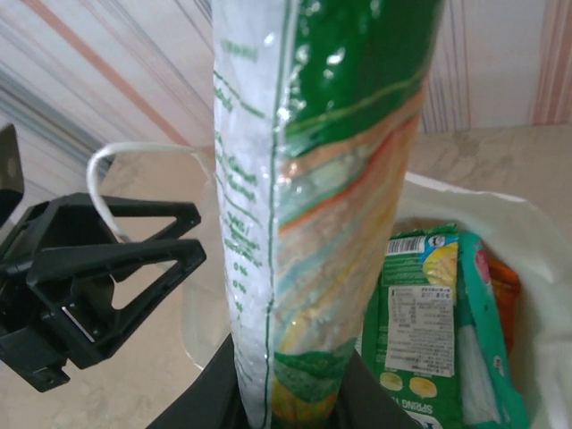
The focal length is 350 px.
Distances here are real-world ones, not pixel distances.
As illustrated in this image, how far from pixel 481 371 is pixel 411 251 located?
0.300ft

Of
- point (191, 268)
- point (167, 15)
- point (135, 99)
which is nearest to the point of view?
point (191, 268)

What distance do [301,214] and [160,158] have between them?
30.81 inches

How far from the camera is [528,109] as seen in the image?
1.355 feet

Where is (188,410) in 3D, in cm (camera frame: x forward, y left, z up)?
(5.7, 1.6, -3.3)

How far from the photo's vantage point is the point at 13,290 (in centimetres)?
16.3

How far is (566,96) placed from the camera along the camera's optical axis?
0.385 meters

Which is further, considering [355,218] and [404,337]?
[404,337]

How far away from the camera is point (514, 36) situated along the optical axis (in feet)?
1.124

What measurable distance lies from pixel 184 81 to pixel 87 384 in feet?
1.678

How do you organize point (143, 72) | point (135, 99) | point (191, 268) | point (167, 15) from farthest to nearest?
point (135, 99) → point (143, 72) → point (167, 15) → point (191, 268)

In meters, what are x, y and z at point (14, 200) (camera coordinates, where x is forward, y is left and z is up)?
(0.184, 0.142, 0.006)

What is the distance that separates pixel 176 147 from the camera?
0.725 m

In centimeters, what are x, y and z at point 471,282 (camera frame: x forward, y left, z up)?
(24.4, -13.1, -4.9)

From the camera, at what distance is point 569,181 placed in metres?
0.383

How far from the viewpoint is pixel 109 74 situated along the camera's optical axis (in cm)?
59.2

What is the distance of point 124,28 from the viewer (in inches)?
19.04

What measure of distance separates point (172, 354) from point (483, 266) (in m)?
0.441

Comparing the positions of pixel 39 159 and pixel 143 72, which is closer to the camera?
pixel 143 72

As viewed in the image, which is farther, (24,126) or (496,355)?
(24,126)

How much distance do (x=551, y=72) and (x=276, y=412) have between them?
0.452 meters

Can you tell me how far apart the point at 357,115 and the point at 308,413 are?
53 millimetres

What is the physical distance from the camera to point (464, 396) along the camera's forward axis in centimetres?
21.8
